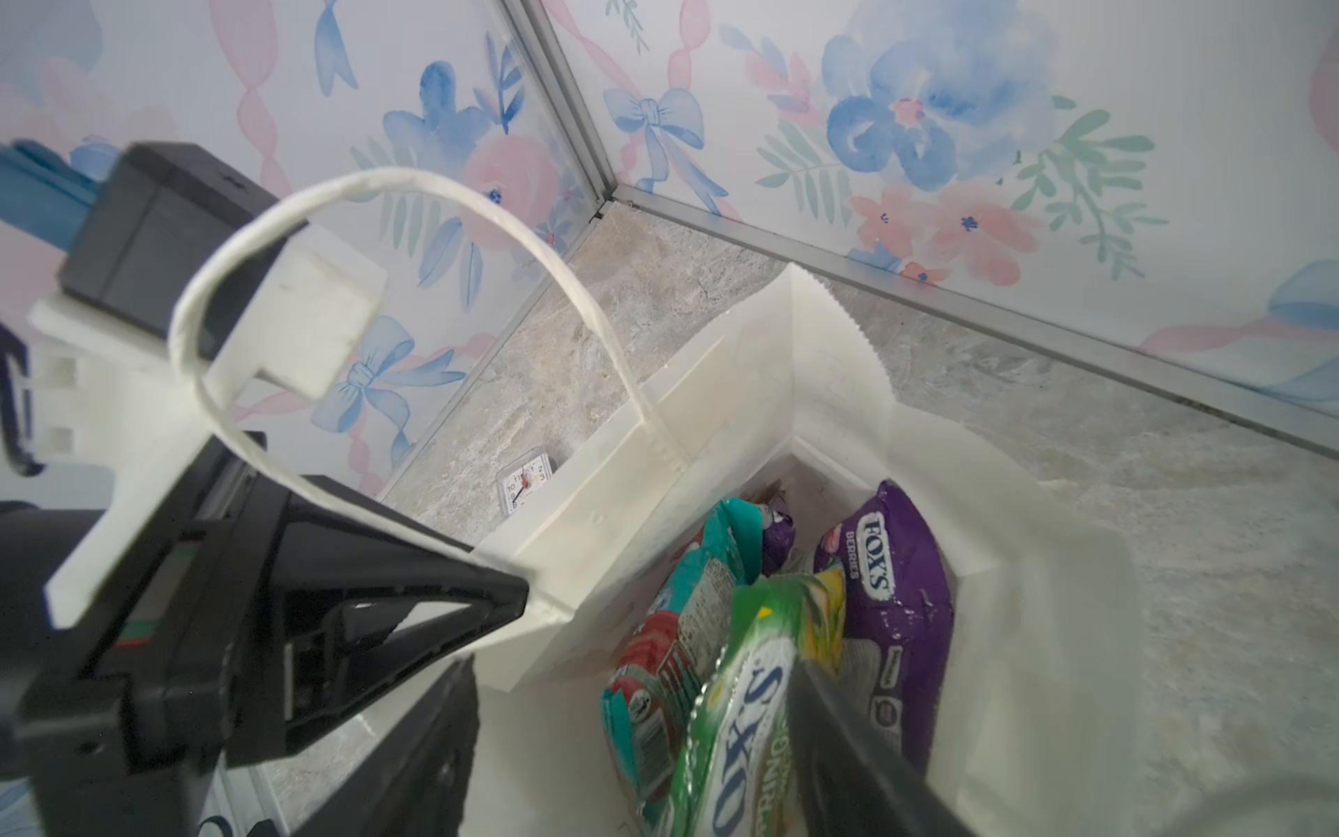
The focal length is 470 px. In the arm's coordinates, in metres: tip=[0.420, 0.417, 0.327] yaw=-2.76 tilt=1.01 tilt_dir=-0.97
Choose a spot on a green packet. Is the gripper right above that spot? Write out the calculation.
Green packet: at (754, 709)
Spot straight below the gripper: (707, 689)
Error right in the image ≈ 0.015 m
Error up in the image ≈ -0.006 m
Image right, in the arm's axes = (cos(yaw), sin(yaw)) = (cos(-2.76), sin(-2.76)) = (-0.928, -0.372)
Image up, in the arm's axes = (-sin(yaw), cos(yaw)) = (0.372, -0.928)
Move = error right × image right + error up × image up = 0.015 × (-0.928, -0.372) + (-0.006) × (0.372, -0.928) = (-0.016, 0.000) m
New position = tip + move = (0.420, 0.417) + (-0.016, 0.000) = (0.404, 0.417) m
Distance to move = √((-0.016)² + 0.000²) = 0.016 m
Lined up (within 0.02 m)? 0.016 < 0.02, so yes
